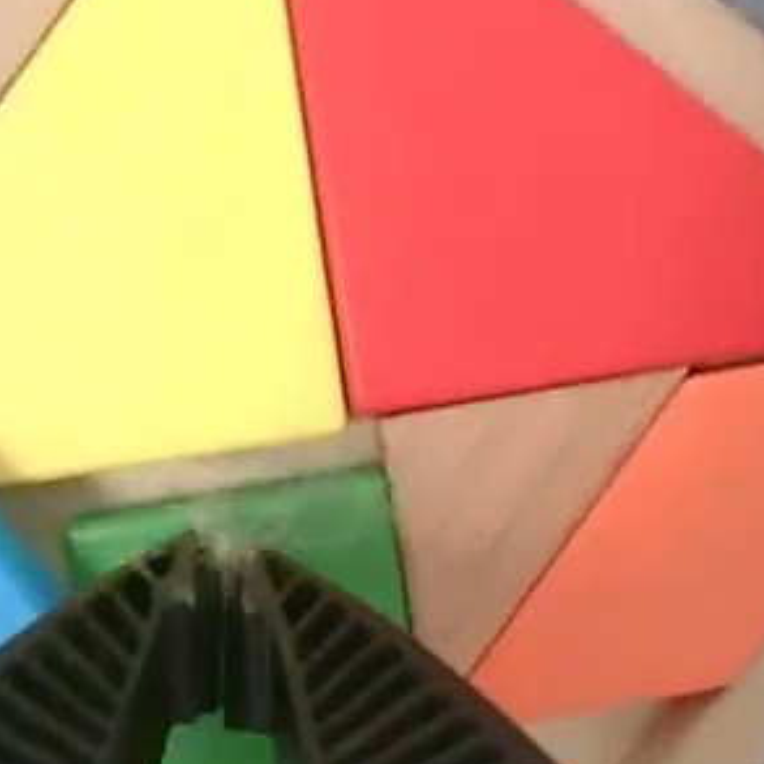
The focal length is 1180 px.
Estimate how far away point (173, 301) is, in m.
0.126
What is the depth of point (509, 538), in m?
0.130
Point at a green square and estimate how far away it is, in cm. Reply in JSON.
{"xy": [324, 520], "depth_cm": 12.8}
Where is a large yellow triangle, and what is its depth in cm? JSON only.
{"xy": [105, 293], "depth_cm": 12.6}
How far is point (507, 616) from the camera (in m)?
0.130
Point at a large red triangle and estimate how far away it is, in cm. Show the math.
Location: (543, 220)
Endpoints: (345, 372), (614, 33)
Apparent span = √((614 - 345)² + (372 - 33)²) = 433 px
Actual span ≈ 4.6 cm
Distance = focal length × actual span / apparent span = 1180 × 4.6 / 433 = 12.5 cm
